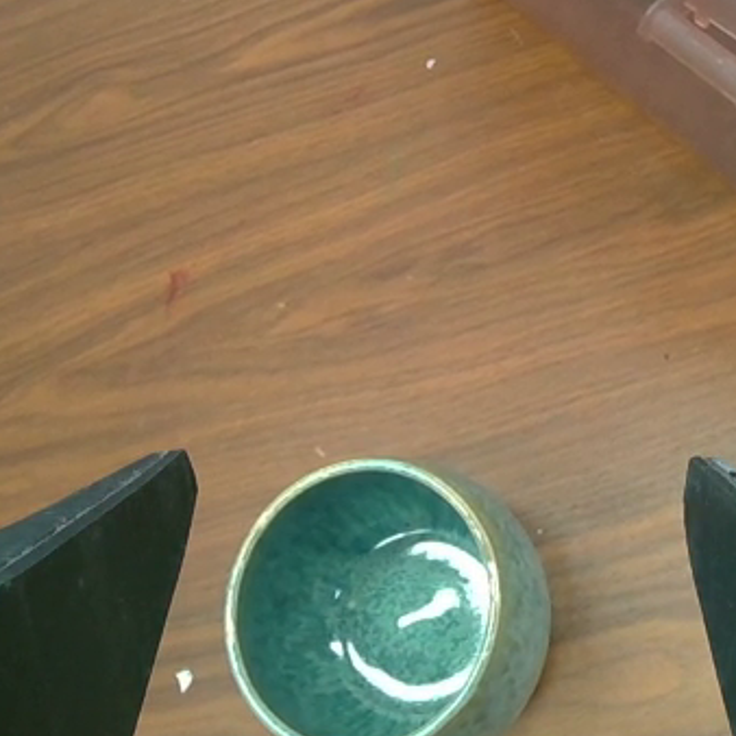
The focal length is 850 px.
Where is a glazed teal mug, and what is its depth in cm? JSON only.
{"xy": [388, 602], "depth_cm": 33.8}
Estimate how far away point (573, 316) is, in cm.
38.1
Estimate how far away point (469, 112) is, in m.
0.438
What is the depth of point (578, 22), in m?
0.382
